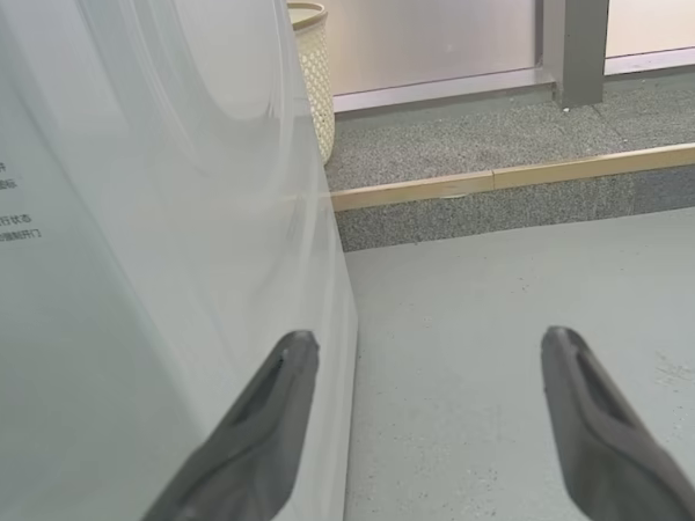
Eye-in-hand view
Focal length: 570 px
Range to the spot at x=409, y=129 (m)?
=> 1.131
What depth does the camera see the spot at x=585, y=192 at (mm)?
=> 945
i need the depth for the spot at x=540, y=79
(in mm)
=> 1123
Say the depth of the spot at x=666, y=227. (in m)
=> 0.914
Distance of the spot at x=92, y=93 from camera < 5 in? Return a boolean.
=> false
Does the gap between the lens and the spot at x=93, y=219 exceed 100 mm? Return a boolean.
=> true
